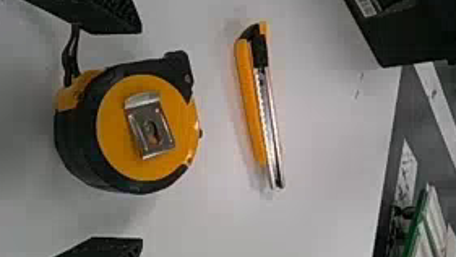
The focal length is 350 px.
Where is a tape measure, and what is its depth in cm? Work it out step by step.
Position in the image: (125, 122)
Edge pixels: (58, 101), (200, 133)
Apparent size = √((200 − 58)² + (133 − 101)²) = 146 px
Real size ≈ 7.7 cm
Distance from the camera = focal length × real size / apparent size = 350 × 7.7 / 146 = 18.5 cm
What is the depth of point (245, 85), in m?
0.30
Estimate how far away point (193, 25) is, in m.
0.27
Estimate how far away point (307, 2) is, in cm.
41.5
